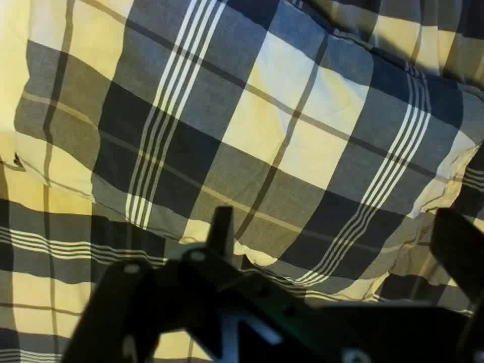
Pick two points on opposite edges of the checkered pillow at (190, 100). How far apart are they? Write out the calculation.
Physical size ~ 60.8 cm
Edge pixels: (31, 24), (422, 211)
Size in pixels = sqrt((422 - 31)**2 + (211 - 24)**2) = 433 px
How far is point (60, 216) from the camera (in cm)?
71.1
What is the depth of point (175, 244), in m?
0.724
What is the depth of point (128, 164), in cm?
52.1
